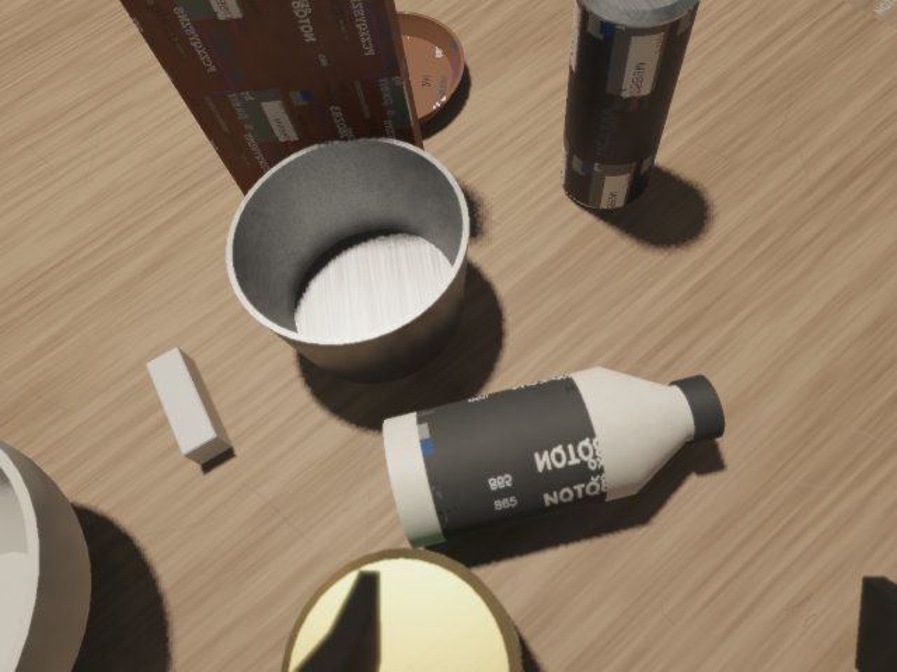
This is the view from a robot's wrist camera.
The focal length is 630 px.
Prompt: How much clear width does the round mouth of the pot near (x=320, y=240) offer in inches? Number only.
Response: 4.4

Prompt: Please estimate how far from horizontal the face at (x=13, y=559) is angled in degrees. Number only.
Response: 2

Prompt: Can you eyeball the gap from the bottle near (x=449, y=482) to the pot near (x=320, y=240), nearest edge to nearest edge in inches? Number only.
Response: 1.1

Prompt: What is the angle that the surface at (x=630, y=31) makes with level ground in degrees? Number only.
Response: 88

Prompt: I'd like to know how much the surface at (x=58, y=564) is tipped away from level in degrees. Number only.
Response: 86

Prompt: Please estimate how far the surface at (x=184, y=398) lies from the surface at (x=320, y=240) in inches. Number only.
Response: 4.6

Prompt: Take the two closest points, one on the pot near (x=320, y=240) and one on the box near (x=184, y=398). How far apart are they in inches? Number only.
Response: 2.1

